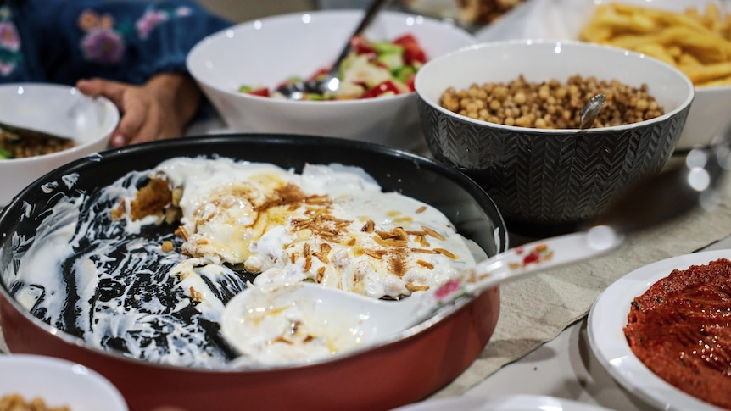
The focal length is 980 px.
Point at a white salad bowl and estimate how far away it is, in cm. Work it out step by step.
Position in the image: (304, 58)
Edges: (190, 71), (470, 43)
Span in pixels = √((470 − 190)² + (71 − 43)²) = 281 px
Real span ≈ 25.2 cm
Depth = focal length × real span ÷ span in pixels = 980 × 25.2 ÷ 281 = 87.9 cm
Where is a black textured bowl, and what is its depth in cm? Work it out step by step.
Position in the image: (550, 156)
Edges: (423, 125), (677, 138)
Span in pixels = √((677 − 423)² + (138 − 125)²) = 254 px
Real span ≈ 17.3 cm
Depth = focal length × real span ÷ span in pixels = 980 × 17.3 ÷ 254 = 66.7 cm
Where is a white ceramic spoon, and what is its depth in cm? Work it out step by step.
Position in the image: (384, 314)
Edges: (225, 335), (618, 243)
Span in pixels = √((618 − 225)² + (335 − 243)²) = 404 px
Real span ≈ 23.2 cm
Depth = focal length × real span ÷ span in pixels = 980 × 23.2 ÷ 404 = 56.3 cm
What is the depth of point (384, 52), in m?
0.880
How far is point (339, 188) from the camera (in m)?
0.706
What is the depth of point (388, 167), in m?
0.702
